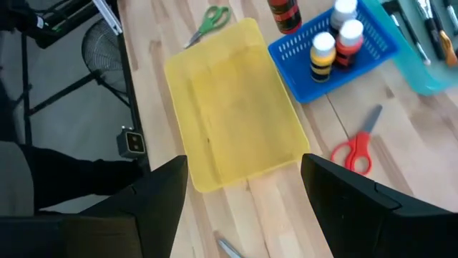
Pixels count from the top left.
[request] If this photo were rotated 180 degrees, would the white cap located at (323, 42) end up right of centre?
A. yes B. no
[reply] B. no
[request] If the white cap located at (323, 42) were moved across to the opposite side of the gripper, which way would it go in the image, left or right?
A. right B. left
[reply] B. left
